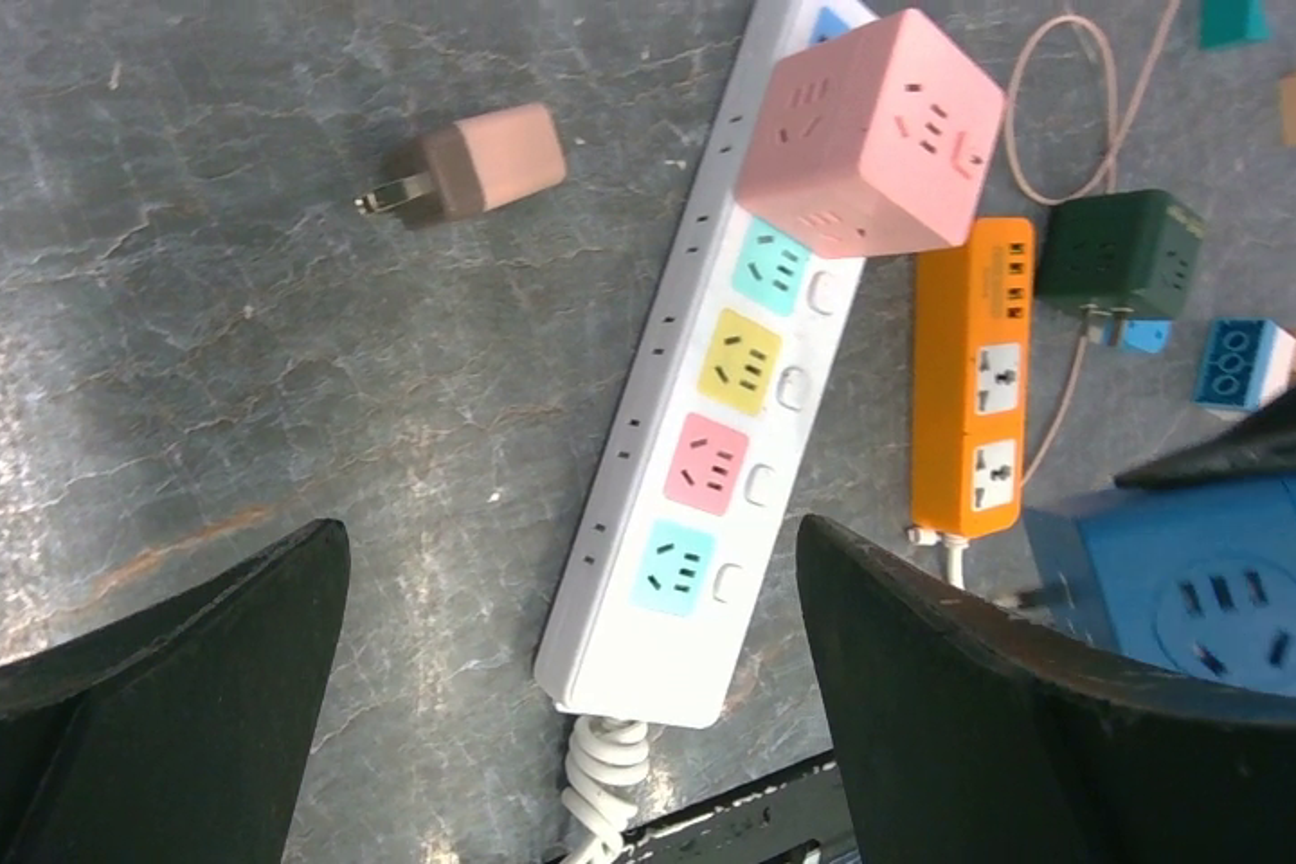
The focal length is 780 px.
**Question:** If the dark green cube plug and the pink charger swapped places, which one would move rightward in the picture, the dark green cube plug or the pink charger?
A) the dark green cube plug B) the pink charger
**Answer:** B

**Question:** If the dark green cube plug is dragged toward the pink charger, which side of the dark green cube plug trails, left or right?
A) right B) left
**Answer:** A

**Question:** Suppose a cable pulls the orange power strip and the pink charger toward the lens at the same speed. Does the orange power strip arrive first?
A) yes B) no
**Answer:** B

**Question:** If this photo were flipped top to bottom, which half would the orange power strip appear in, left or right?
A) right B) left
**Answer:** A

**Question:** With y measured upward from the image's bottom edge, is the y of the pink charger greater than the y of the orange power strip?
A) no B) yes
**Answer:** B

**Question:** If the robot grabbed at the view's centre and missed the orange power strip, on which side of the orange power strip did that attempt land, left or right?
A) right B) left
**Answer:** B

